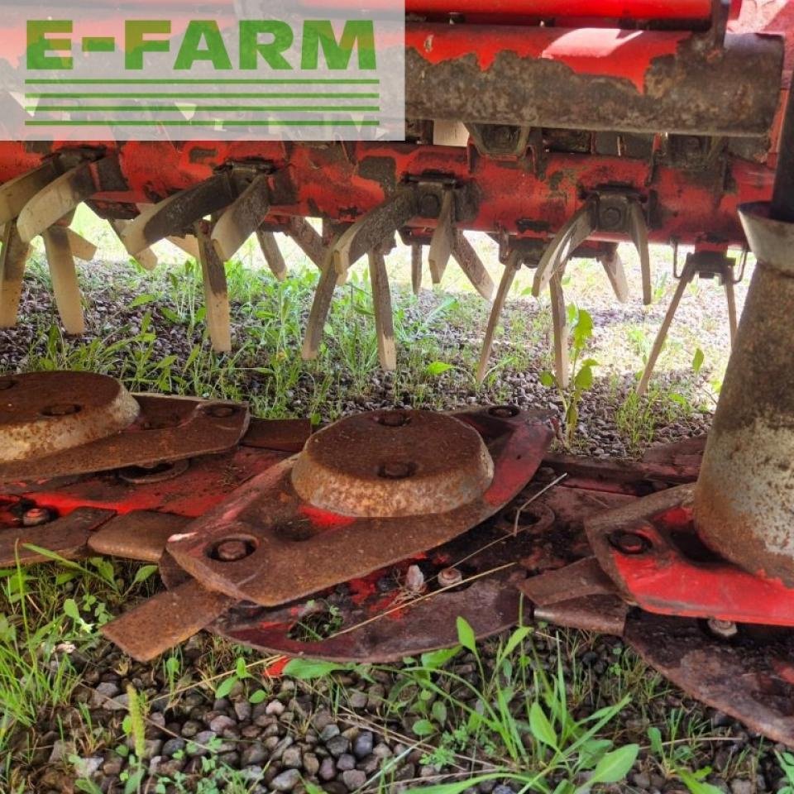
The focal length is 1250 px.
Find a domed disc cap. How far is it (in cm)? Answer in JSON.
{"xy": [393, 466], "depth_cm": 118.4}
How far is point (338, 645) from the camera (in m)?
1.077
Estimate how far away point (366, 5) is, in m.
1.072
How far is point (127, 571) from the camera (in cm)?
122.8
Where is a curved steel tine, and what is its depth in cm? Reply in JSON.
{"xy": [348, 255], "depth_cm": 125.8}
